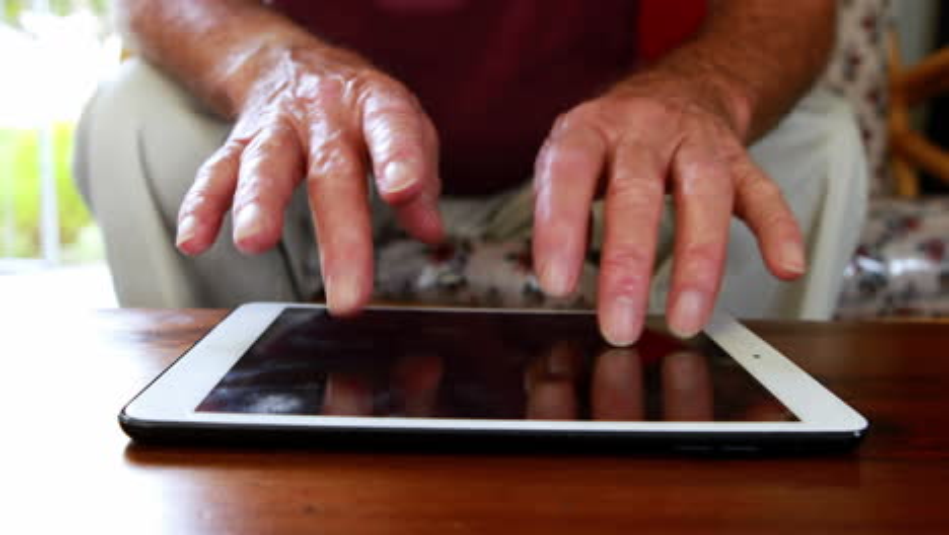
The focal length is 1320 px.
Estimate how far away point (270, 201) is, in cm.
40.3
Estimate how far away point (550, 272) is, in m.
0.394
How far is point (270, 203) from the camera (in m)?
0.403
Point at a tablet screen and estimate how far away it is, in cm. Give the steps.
Pixel: (485, 369)
Endpoints: (234, 365), (793, 418)
Span in the image = sqrt((793 - 234)^2 + (418 - 365)^2) = 562 px
True span: about 16.4 cm
Distance = focal length * true span / span in the image = 1320 * 16.4 / 562 = 38.5 cm
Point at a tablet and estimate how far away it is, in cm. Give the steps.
Pixel: (485, 384)
Endpoints: (151, 384), (862, 420)
Span in the image = sqrt((862 - 151)^2 + (420 - 384)^2) = 712 px
True span: about 19.9 cm
Distance = focal length * true span / span in the image = 1320 * 19.9 / 712 = 36.9 cm
